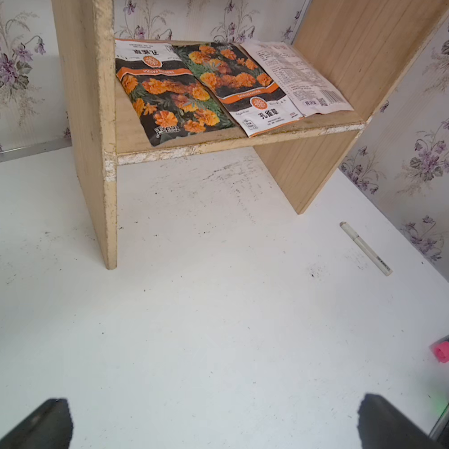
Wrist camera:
Prompt: To center the small printed packet at pixel (174, 105) on the gripper's axis, what sideways and vertical motion is required in centimetres?
Response: 4.6 cm to the left, 6.0 cm up

Prompt: How far in front of the end effector tip, along its axis, is the small printed packet at pixel (174, 105) in centimetres?
Response: 30.8 cm

